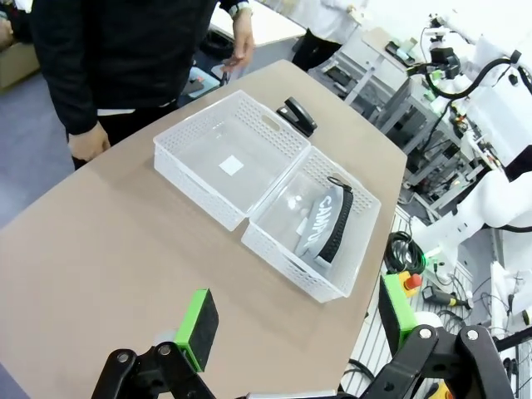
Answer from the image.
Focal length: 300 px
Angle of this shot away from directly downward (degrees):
44
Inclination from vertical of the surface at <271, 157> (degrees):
88
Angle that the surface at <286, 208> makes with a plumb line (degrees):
90
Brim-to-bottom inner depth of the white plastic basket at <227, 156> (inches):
2.7
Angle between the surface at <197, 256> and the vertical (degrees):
90
